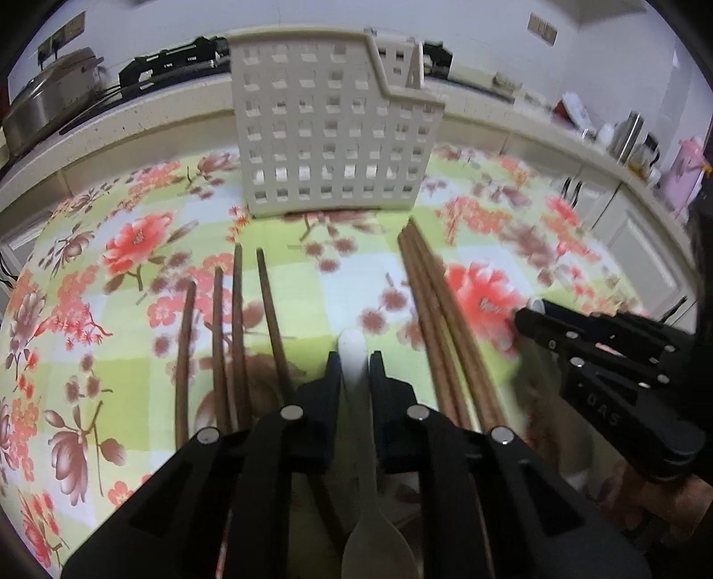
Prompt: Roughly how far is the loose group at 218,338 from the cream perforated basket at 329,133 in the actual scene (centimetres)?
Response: approximately 15 centimeters

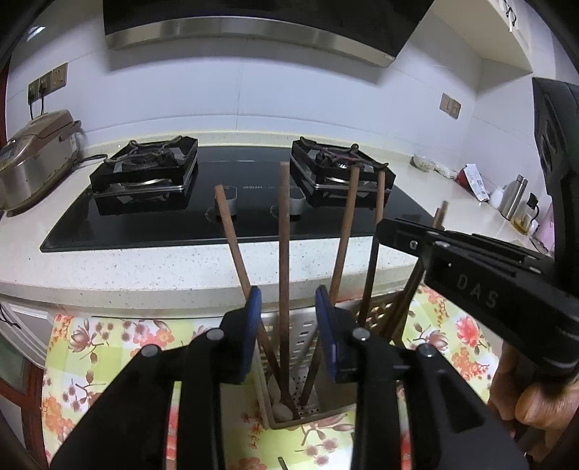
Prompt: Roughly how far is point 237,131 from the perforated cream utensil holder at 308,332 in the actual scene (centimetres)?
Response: approximately 69 centimeters

